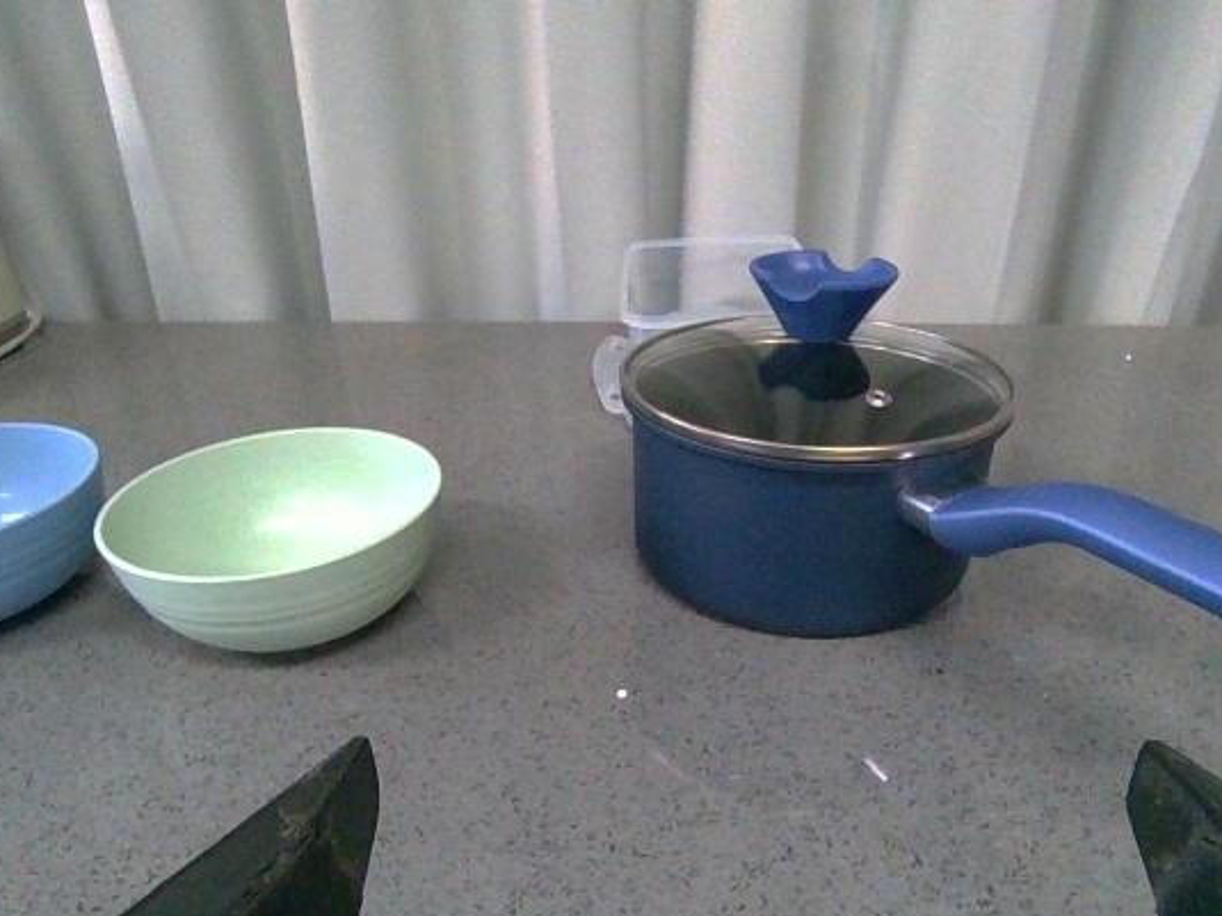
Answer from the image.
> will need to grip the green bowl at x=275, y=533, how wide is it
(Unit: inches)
4.7 inches.
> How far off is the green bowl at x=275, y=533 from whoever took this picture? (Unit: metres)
0.435 metres.
